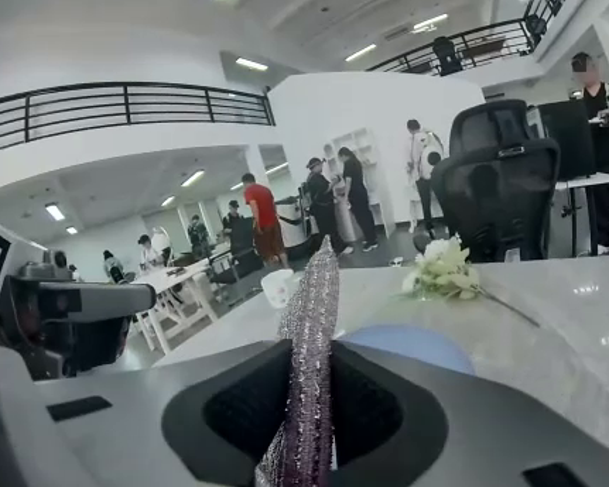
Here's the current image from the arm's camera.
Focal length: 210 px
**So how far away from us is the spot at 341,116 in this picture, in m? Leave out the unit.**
3.53

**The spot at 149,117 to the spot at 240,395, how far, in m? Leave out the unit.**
4.14

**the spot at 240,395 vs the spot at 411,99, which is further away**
spot at 411,99

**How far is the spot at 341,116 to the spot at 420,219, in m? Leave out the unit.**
2.32

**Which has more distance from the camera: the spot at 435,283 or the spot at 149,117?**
spot at 149,117

